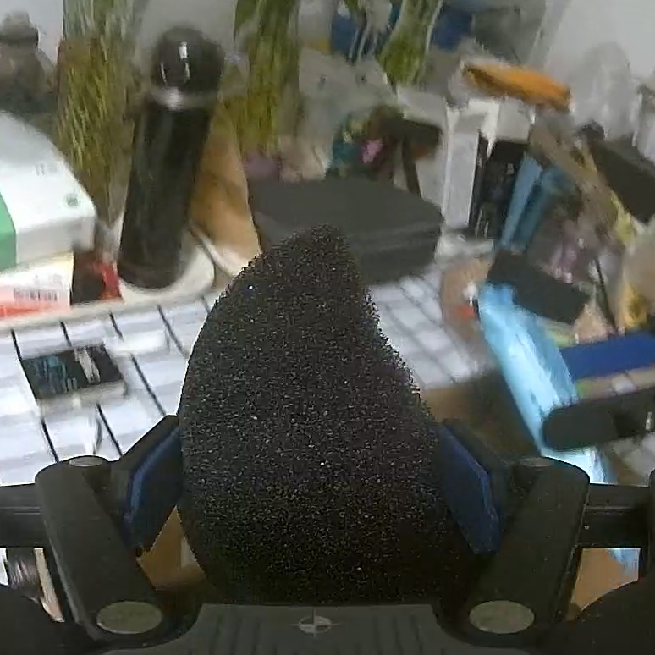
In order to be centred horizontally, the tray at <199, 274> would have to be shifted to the right.
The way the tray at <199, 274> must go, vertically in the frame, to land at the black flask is up.
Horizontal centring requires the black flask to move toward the right.
